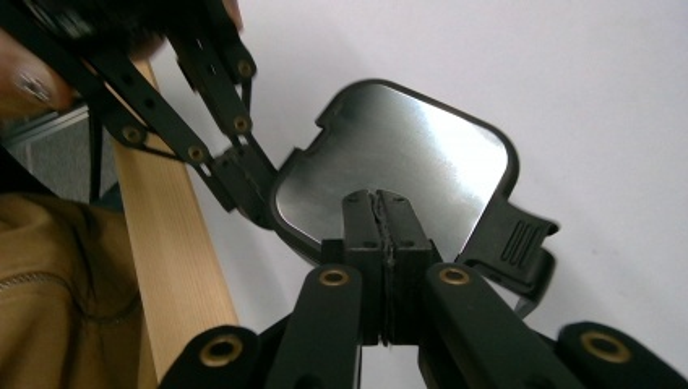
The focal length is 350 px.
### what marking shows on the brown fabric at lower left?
A curved line of stitching runs across it.

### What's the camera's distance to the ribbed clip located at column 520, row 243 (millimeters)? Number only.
116

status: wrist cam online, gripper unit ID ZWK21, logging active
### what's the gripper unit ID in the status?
ZWK21

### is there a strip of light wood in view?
Yes, a light wooden strip runs along the left side.

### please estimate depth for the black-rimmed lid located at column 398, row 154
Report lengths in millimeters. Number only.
120

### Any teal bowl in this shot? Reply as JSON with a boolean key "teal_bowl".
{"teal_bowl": false}

